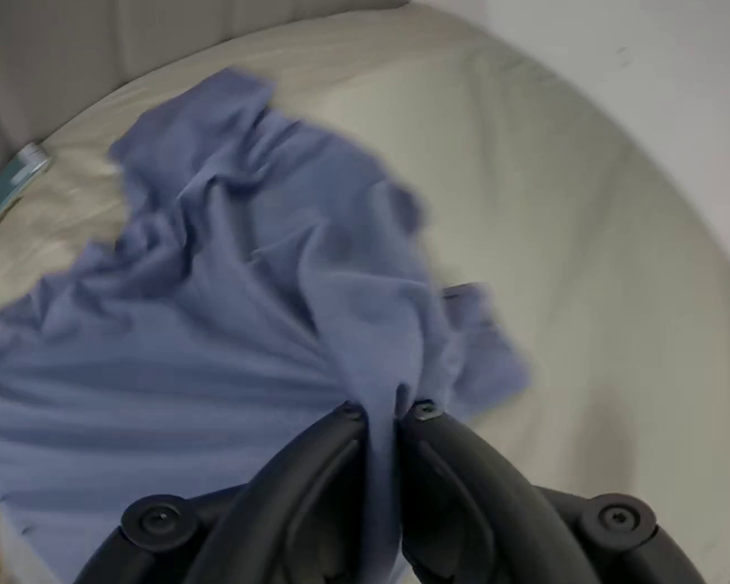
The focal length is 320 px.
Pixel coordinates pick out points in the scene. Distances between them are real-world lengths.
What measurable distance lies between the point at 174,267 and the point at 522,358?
0.892ft

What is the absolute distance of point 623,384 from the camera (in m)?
0.265

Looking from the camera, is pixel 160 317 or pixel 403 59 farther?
pixel 403 59

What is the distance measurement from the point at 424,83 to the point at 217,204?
1.168ft

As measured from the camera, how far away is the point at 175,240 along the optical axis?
0.624 ft

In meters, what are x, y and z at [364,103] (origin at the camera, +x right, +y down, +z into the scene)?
(-0.003, -0.220, 0.329)

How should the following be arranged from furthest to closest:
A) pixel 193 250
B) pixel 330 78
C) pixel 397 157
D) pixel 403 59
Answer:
pixel 403 59 → pixel 330 78 → pixel 397 157 → pixel 193 250

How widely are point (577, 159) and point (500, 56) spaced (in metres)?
0.360

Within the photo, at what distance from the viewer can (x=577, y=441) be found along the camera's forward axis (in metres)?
0.225

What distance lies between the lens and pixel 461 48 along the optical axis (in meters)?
0.510

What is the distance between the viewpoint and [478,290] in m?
0.228

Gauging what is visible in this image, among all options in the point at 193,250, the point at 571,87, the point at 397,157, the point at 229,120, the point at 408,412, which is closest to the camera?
the point at 408,412

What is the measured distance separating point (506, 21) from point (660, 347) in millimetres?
862

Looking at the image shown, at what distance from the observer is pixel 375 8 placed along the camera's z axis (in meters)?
0.531

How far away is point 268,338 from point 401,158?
0.222 meters

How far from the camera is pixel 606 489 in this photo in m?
0.211

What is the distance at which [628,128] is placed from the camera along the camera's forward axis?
1.962 ft

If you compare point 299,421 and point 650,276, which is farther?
point 650,276

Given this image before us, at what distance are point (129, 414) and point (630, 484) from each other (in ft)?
1.443

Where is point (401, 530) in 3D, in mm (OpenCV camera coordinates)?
(11, 84, 92)

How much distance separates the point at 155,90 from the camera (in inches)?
10.46

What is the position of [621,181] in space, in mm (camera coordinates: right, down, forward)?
(509, -211, 469)

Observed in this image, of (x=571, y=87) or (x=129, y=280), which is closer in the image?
(x=129, y=280)
